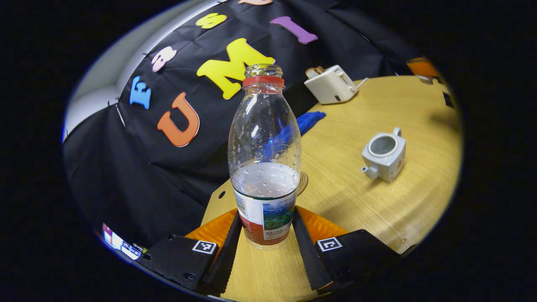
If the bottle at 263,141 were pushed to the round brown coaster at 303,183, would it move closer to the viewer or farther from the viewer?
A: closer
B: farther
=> B: farther
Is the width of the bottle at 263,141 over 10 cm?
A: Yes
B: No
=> B: No
